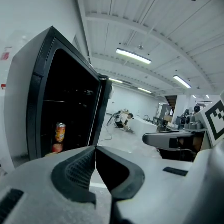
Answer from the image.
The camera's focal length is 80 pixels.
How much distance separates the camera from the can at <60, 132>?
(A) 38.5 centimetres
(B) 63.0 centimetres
A
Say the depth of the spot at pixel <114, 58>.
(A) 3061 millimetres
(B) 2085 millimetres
A
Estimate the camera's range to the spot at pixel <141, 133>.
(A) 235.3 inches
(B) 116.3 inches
B
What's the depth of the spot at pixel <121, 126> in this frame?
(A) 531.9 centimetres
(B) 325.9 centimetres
B
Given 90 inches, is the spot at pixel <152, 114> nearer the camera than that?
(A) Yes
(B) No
B
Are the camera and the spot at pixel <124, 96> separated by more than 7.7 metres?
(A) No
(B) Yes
A
